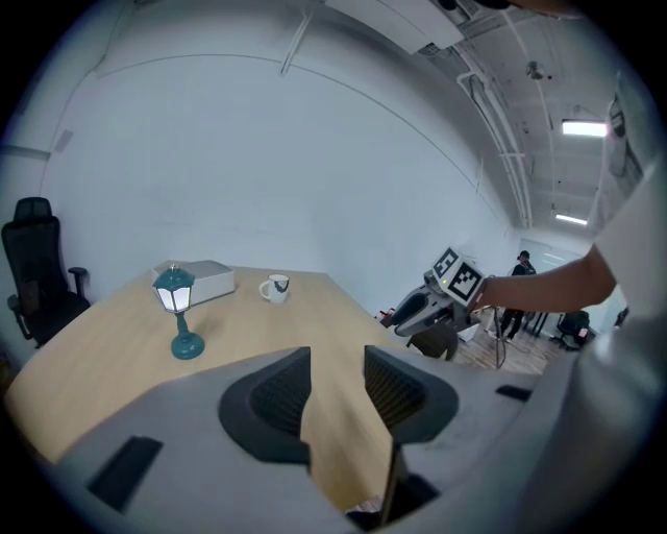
Work out how far pixel (304, 138) is from the camera's viewpoint.
A: 11 cm B: 21 cm C: 41 cm D: 79 cm
D
Next, the distance between pixel (372, 214) and pixel (318, 278).
A: 104 cm B: 62 cm
B
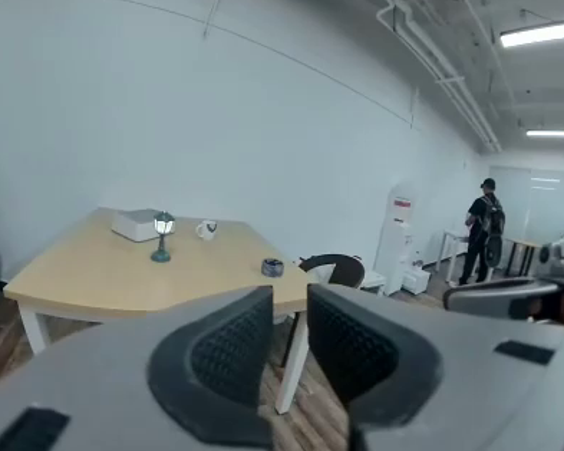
Work out how far pixel (484, 137) is from the camera's viewpoint.
A: 214 cm B: 324 cm
B
Next, the distance between pixel (178, 211) and pixel (332, 260).
A: 121 cm B: 58 cm
A
